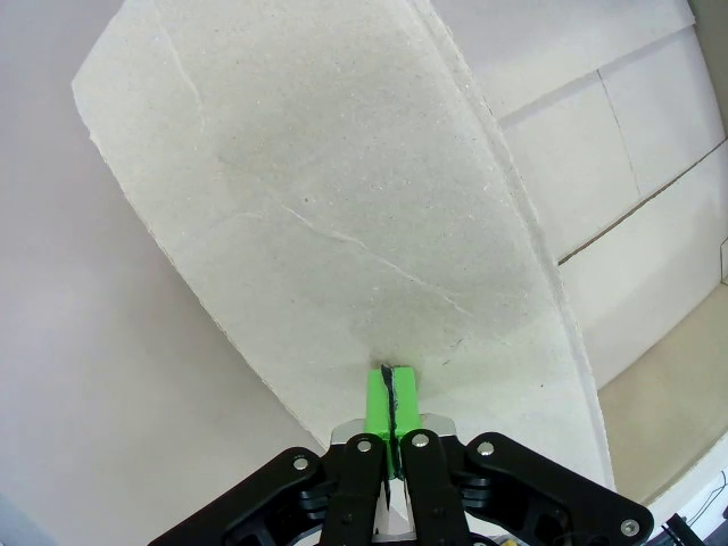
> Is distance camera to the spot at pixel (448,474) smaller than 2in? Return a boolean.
false
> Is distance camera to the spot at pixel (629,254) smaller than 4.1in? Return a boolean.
false
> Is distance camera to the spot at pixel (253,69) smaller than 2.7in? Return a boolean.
false
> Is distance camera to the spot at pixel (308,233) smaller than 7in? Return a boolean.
true
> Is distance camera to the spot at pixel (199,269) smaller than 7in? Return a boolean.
true
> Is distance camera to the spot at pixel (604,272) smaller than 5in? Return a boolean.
false
